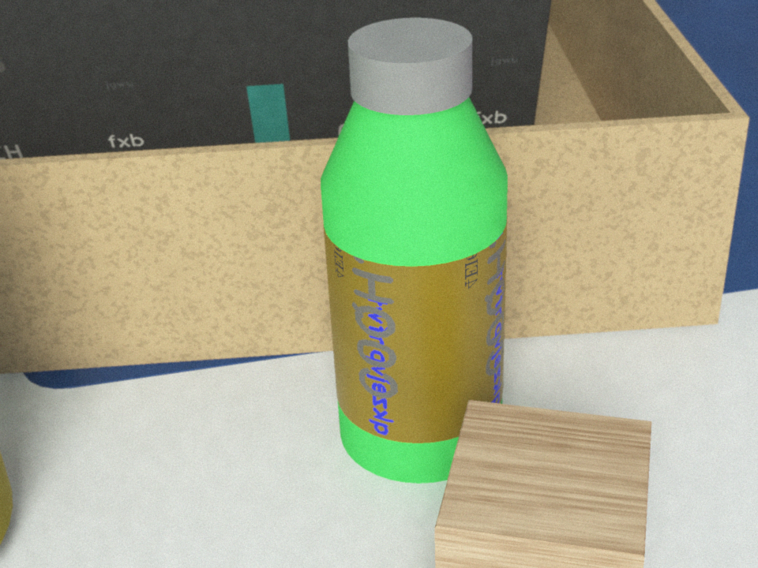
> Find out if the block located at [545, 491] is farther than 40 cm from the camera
no
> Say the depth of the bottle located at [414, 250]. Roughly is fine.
Roughly 27 cm.
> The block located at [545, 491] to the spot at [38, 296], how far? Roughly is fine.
My estimate is 18 cm.
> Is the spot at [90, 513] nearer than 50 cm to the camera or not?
yes
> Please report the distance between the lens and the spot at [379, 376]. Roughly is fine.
About 30 cm.
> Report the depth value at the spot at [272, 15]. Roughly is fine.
Its depth is about 39 cm.
